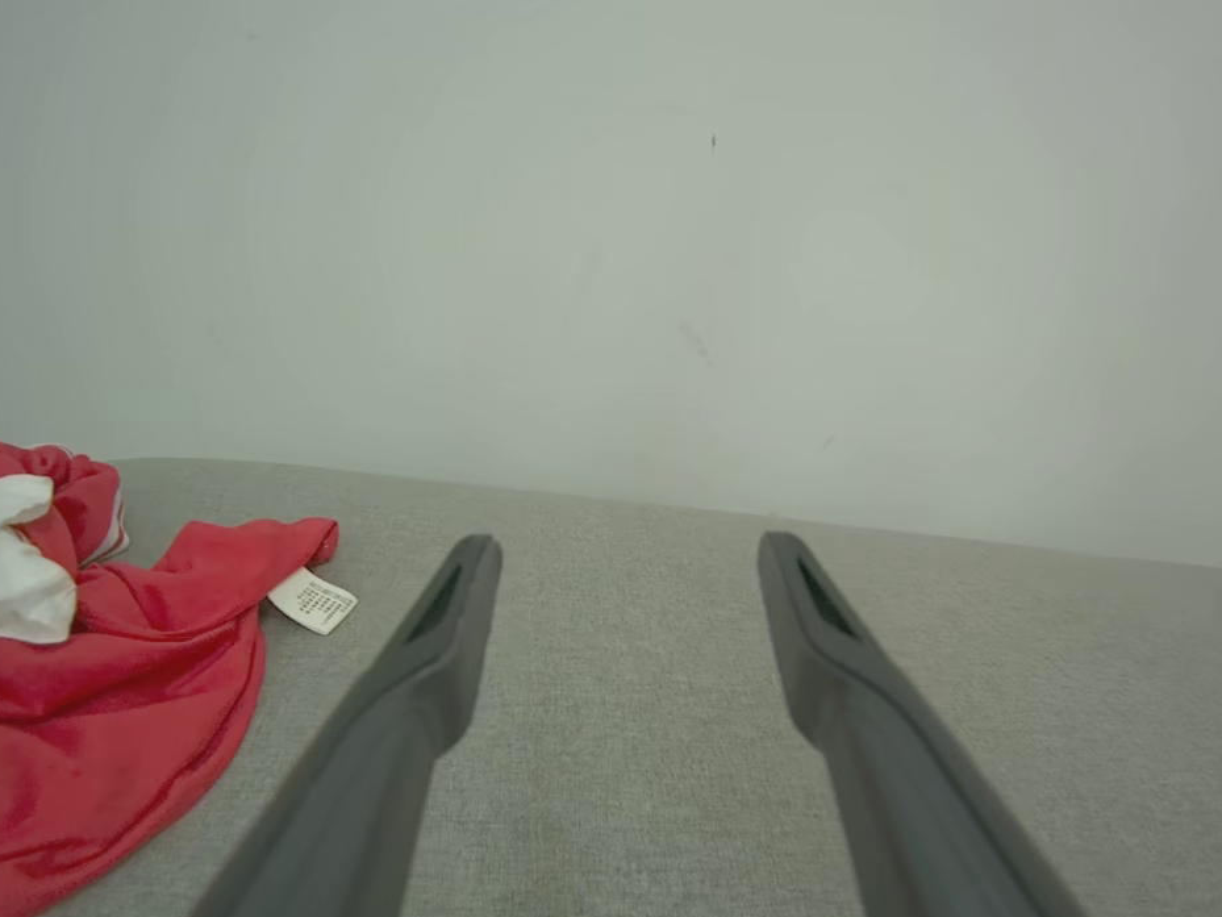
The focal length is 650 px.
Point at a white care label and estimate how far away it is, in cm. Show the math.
Position in the image: (312, 600)
Endpoints: (284, 581), (342, 620)
Size in the image = sqrt((342 - 284)^2 + (620 - 581)^2) = 70 px
True size: about 3.0 cm
Distance from the camera = focal length * true size / size in the image = 650 * 3.0 / 70 = 27.9 cm
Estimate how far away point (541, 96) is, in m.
0.505
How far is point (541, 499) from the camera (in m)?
0.429
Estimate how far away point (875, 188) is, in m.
0.556
